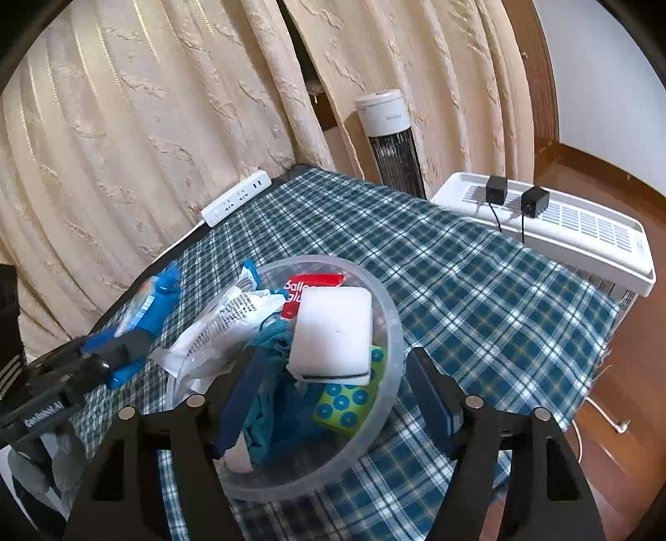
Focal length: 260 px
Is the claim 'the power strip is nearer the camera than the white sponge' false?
Yes
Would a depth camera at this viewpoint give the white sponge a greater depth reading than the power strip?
No
